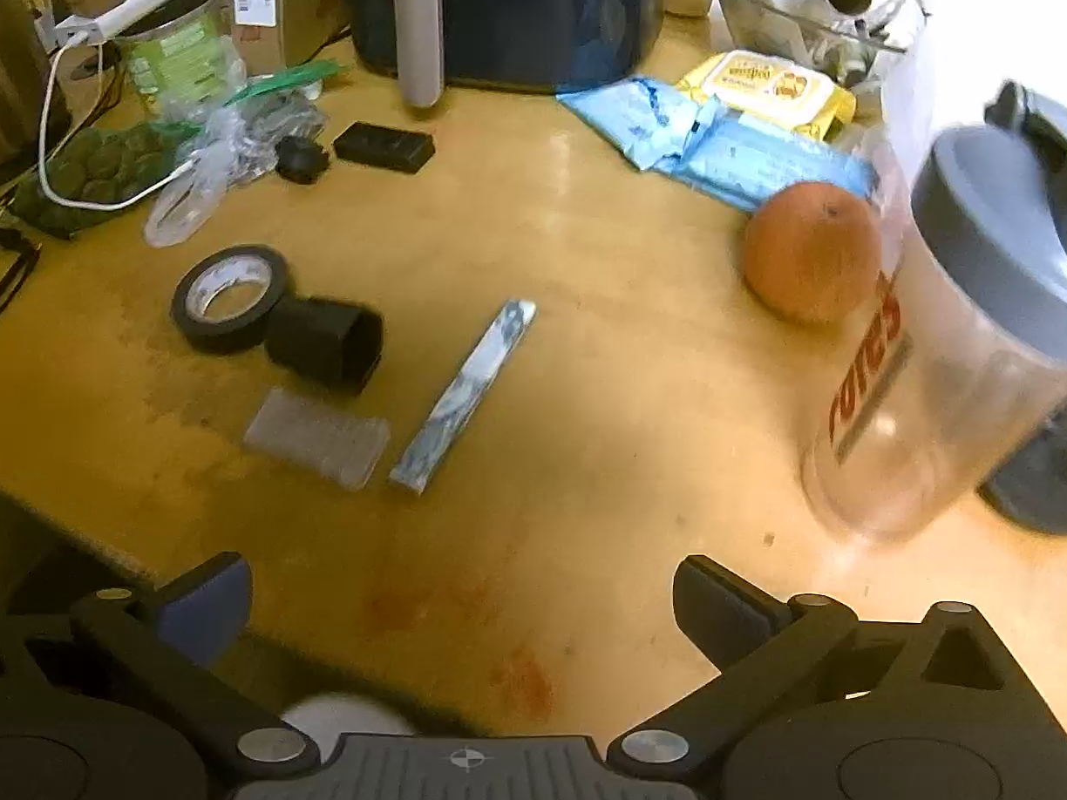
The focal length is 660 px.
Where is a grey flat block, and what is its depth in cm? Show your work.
Pixel: (316, 437)
Opposite edges: (304, 467), (331, 404)
Apparent span = sqrt((331 - 304)^2 + (467 - 404)^2) = 69 px
Actual span ≈ 3.4 cm
Distance = focal length * actual span / apparent span = 660 * 3.4 / 69 = 32.5 cm
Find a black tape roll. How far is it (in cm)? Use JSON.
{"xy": [229, 298], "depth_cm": 37.6}
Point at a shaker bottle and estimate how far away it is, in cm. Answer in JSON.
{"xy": [978, 336], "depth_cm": 14.5}
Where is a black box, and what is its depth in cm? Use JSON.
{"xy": [30, 557], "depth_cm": 24.6}
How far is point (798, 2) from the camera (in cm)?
35.6
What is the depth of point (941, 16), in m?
0.247
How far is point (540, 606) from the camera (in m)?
0.258
